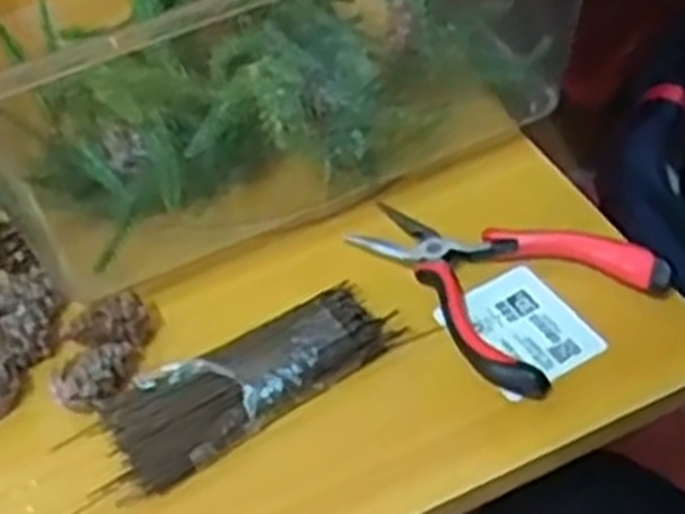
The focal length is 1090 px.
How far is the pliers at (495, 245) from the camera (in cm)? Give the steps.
Edges: (373, 236), (537, 398)
Real size across the line of sight ≈ 10.0 cm
Size in the image = sqrt((537 - 373)^2 + (398 - 236)^2) = 231 px
Distance from the camera = focal length * real size / size in the image = 1090 * 10.0 / 231 = 47.2 cm
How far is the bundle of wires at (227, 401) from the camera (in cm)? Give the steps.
Edges: (111, 483), (380, 317)
Real size across the line of sight ≈ 12.7 cm
Size in the image = sqrt((380 - 111)^2 + (483 - 317)^2) = 316 px
Distance from the camera = focal length * real size / size in the image = 1090 * 12.7 / 316 = 43.8 cm
